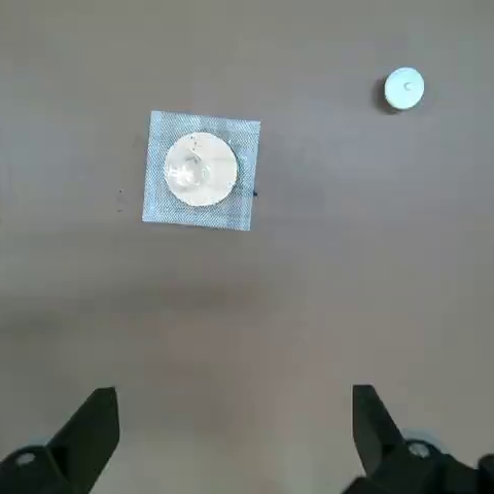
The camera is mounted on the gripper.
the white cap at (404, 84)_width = 1.9 inches
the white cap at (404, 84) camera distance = 20.4 inches
